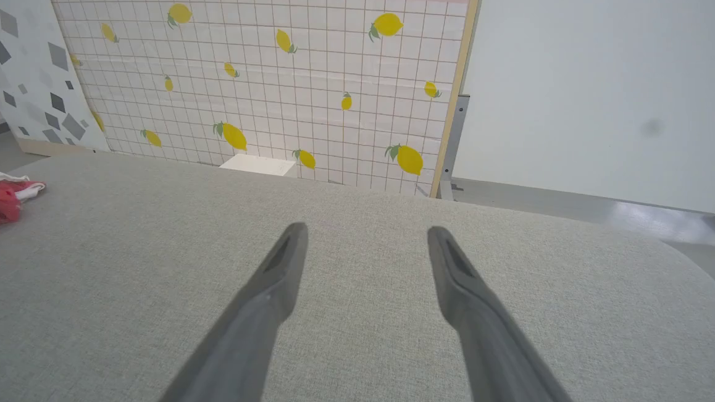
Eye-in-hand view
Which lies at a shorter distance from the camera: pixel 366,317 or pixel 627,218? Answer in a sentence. Comparing pixel 366,317 with pixel 627,218, the nearer to the camera is pixel 366,317.
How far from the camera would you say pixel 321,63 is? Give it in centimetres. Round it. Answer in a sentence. The z-distance from the camera to pixel 321,63 is 85 centimeters.
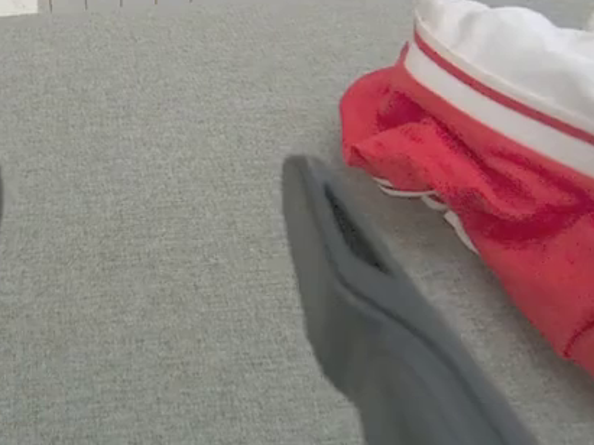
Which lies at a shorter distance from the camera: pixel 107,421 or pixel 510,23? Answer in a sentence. Comparing pixel 107,421 with pixel 510,23, the nearer to the camera is pixel 107,421.
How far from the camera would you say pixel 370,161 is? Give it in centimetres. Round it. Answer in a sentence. The z-distance from the camera to pixel 370,161 is 28 centimeters.
